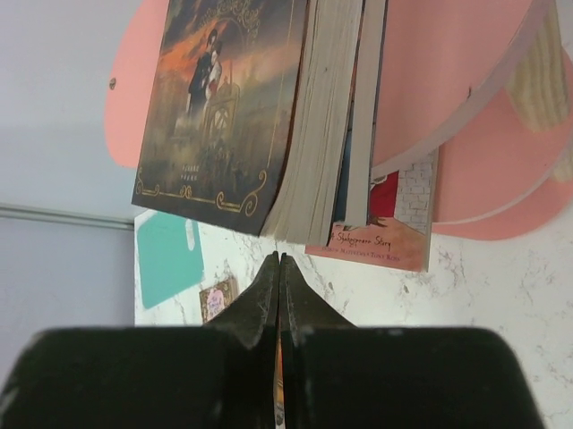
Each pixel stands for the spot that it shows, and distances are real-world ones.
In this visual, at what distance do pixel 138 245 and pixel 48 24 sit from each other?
737 millimetres

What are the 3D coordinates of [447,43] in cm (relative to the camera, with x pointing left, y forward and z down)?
(-6.4, 13.5, -6.7)

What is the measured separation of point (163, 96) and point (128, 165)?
133mm

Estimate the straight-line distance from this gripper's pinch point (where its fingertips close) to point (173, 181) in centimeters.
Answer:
7.6

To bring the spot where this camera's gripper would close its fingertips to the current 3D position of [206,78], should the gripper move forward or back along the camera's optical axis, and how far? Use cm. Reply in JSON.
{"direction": "forward", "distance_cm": 2.2}

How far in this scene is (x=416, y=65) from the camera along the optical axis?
14.3 cm

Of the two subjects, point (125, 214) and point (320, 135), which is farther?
point (125, 214)

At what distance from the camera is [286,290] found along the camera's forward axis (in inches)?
4.13

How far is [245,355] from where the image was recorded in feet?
0.141

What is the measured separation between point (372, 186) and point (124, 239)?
99.1 cm

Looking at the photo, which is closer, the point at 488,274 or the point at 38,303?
the point at 488,274

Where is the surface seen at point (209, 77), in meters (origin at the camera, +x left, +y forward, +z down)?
(0.037, 0.169, -0.067)

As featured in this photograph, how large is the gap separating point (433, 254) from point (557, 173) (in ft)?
0.572

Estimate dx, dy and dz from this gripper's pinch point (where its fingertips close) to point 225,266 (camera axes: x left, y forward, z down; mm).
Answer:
(129, 621, 92)

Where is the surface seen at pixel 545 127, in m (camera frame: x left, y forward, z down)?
(-0.183, 0.243, -0.062)

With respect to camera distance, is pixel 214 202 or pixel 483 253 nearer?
pixel 214 202

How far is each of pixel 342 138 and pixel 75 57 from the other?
48.1 centimetres

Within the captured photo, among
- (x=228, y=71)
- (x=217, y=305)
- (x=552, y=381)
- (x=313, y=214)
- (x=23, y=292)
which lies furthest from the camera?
(x=23, y=292)

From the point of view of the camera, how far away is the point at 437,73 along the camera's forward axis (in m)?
0.137

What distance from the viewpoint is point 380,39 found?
0.153 m

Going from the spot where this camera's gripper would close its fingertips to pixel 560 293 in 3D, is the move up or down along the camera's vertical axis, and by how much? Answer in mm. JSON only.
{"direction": "down", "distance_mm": 66}

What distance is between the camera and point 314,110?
0.125 metres

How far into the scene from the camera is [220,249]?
788 millimetres

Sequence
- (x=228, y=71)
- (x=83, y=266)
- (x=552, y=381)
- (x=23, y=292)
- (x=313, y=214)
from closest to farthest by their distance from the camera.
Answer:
(x=313, y=214), (x=228, y=71), (x=552, y=381), (x=23, y=292), (x=83, y=266)

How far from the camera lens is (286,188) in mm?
121

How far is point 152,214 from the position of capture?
40.29 inches

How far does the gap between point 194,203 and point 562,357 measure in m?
0.431
